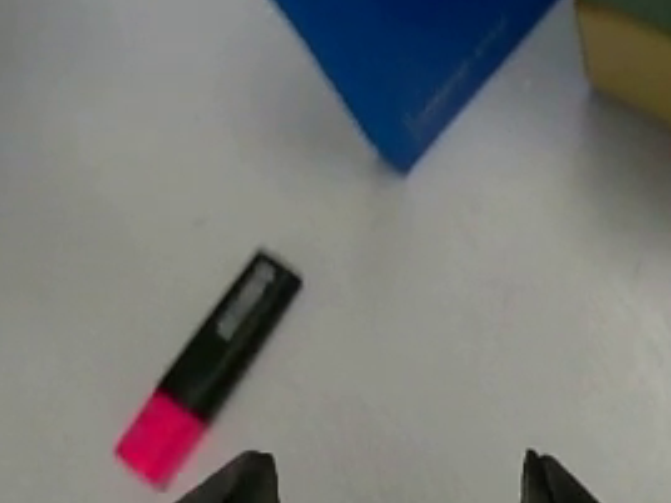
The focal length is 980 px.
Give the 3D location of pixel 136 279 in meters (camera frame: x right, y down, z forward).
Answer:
(-0.086, 0.013, 0.443)

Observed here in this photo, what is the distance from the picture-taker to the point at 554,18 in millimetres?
414

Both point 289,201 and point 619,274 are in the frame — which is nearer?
point 619,274

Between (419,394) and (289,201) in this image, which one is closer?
(419,394)

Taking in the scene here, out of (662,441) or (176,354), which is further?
(176,354)

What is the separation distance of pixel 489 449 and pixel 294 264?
0.12 metres

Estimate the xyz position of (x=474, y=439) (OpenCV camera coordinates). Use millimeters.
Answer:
(55, 74, 379)

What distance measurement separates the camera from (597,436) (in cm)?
36.4

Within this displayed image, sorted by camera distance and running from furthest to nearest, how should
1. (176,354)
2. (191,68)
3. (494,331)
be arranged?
(191,68), (176,354), (494,331)

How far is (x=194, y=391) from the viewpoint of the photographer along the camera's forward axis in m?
0.40

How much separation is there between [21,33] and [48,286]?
0.13m

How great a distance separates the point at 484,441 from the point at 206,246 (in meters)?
0.15

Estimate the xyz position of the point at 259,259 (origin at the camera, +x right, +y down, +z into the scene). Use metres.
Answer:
(-0.031, 0.004, 0.416)

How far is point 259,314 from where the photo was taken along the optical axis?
40.6 centimetres

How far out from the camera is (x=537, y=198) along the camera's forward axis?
397 mm

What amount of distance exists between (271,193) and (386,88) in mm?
90

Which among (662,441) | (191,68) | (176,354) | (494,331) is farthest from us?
(191,68)

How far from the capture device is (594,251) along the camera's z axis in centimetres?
38.4

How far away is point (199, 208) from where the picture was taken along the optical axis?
44.2cm

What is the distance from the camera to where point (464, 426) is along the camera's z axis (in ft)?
1.25

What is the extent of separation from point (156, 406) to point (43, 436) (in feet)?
0.21

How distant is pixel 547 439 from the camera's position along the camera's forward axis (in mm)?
370

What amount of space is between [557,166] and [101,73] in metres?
0.22
